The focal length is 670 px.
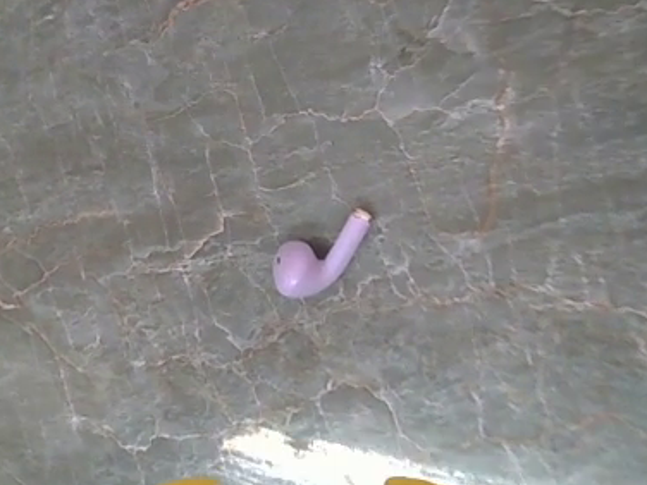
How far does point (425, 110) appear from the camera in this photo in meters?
0.177

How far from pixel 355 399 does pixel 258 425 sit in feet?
0.114

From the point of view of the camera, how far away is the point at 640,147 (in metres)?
0.159

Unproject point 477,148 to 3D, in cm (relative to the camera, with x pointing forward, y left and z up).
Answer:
(17.3, -3.9, 2.4)

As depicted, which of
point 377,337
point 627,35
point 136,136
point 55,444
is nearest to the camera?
point 627,35

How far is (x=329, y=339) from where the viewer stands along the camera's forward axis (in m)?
0.196

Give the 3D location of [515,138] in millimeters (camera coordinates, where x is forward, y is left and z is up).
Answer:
(169, -48, 26)

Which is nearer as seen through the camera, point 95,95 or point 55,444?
point 95,95

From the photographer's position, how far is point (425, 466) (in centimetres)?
19.0

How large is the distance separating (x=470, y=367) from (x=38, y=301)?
0.154 m

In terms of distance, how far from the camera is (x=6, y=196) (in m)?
0.238

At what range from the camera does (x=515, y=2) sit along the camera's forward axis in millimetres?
165

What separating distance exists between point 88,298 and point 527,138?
0.152 meters

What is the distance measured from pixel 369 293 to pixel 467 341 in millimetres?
30

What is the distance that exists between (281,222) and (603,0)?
10.0 centimetres

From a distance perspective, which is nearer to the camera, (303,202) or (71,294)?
(303,202)

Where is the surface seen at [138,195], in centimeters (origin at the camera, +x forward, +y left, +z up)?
(21.6, 6.0, 1.5)

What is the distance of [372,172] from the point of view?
185 millimetres

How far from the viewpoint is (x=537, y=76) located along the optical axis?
0.165 meters

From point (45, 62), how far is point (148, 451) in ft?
0.449

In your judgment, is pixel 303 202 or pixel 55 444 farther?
pixel 55 444

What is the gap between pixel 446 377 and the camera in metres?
0.184

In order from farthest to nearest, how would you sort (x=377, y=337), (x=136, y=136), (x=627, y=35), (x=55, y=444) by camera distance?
1. (x=55, y=444)
2. (x=136, y=136)
3. (x=377, y=337)
4. (x=627, y=35)
